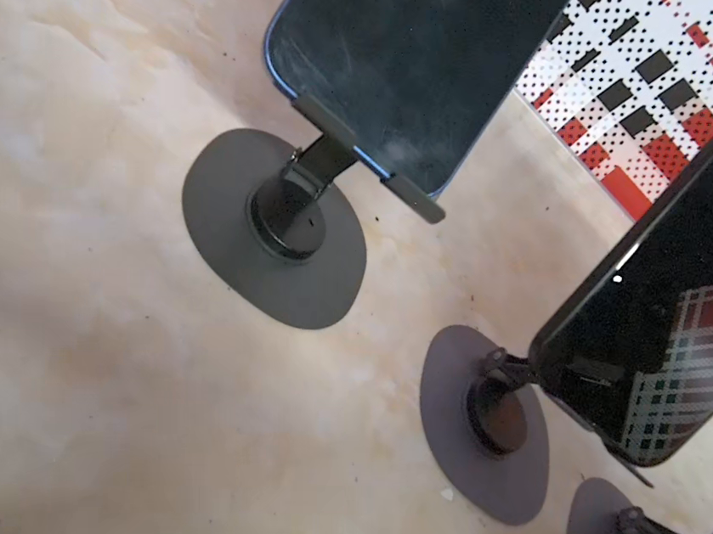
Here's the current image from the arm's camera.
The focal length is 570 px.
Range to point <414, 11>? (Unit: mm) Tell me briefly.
Point <414, 11> lies at roughly 178 mm from the camera.

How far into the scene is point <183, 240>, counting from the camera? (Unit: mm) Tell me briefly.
The distance between the lens and point <183, 240> is 204 mm.

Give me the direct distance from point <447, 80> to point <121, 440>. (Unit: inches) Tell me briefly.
The distance separating point <447, 80> and point <121, 440> is roughly 5.6 in.

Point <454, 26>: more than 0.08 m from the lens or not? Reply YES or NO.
YES.

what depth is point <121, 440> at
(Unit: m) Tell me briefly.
In this image, the depth of point <121, 440> is roughly 0.159 m.

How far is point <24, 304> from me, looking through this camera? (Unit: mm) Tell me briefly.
Point <24, 304> has a depth from the camera of 159 mm.

